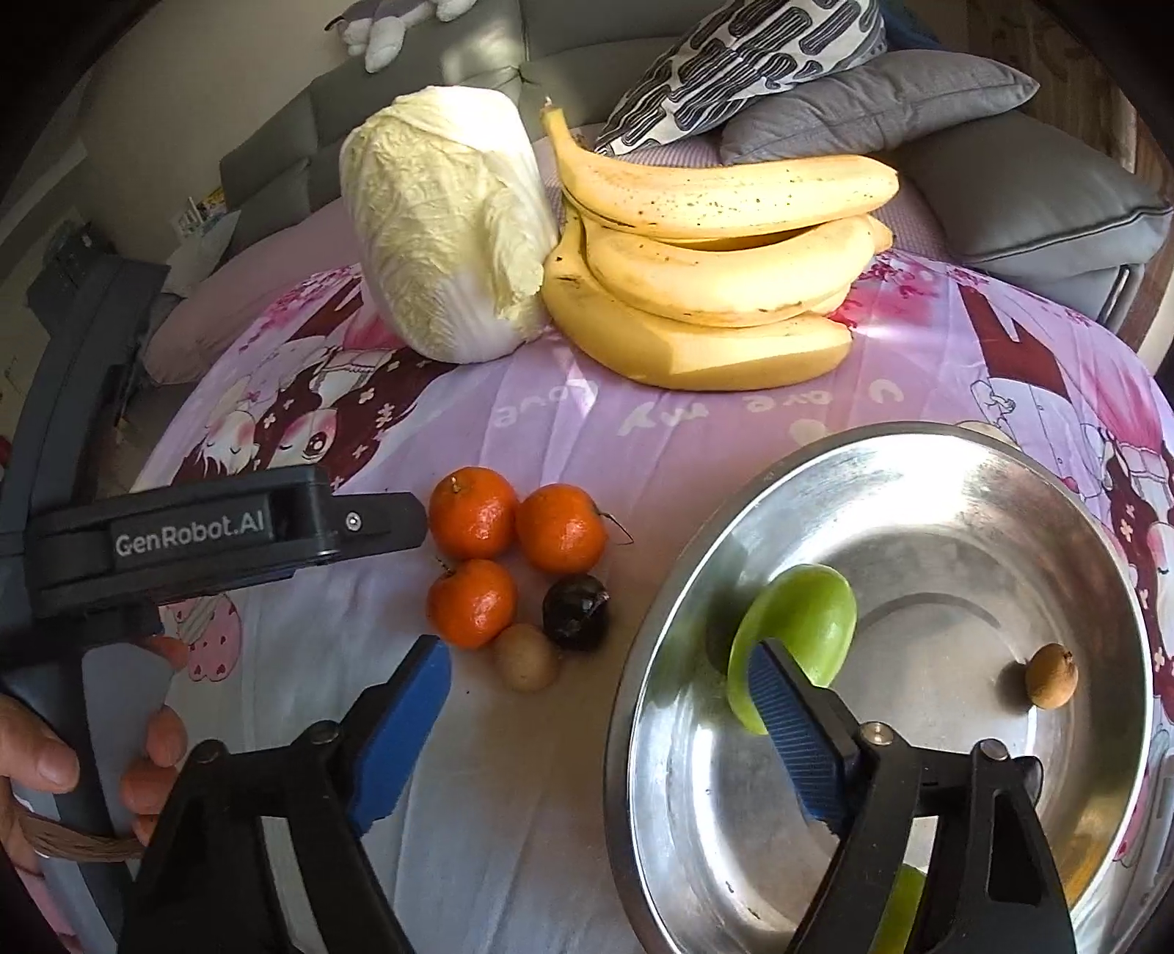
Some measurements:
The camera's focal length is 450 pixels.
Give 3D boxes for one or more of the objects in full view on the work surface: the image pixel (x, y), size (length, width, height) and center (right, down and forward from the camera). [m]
1. dark purple fruit: [576, 609], [0.026, 0.022, 0.018], [-0.003, 0.050, 0.158] m

